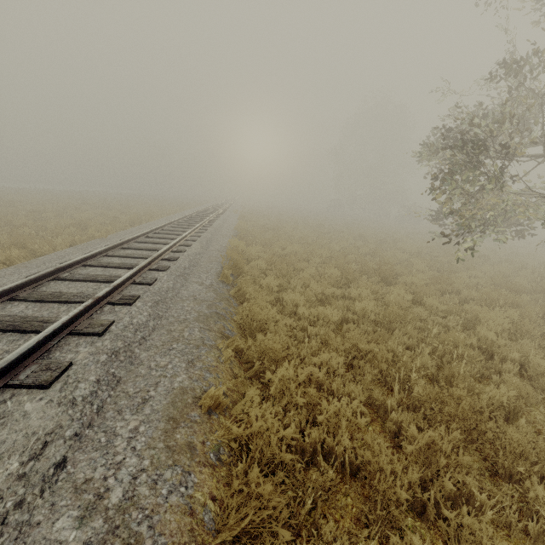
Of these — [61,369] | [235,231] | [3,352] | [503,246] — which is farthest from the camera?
[503,246]

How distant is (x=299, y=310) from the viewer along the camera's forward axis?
6223 mm

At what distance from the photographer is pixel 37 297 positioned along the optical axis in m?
4.76

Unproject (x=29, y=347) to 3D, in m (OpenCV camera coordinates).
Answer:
(-2.79, 0.86, 3.13)

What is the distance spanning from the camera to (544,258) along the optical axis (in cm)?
1647

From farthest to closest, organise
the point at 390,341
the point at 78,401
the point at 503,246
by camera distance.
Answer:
the point at 503,246 → the point at 390,341 → the point at 78,401

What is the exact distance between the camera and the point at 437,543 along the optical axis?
2.46 meters

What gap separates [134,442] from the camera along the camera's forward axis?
99.8 inches

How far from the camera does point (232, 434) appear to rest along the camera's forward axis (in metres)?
2.91

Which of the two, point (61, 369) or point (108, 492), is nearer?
point (108, 492)

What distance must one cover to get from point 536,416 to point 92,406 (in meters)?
5.97

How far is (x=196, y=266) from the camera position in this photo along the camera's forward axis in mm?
8258

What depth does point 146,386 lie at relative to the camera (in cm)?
324

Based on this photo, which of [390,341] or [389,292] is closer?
[390,341]

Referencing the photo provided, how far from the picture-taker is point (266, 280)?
7.50 metres

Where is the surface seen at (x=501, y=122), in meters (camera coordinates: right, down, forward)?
(5.82, -3.81, 6.91)

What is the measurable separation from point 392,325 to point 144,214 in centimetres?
1873

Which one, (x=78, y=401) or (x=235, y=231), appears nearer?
(x=78, y=401)

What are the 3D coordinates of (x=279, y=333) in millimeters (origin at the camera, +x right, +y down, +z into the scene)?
(139, 1167, 5223)

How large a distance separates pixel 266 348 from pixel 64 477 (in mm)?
2696

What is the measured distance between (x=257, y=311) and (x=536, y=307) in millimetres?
8053

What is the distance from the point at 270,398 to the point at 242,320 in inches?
77.0
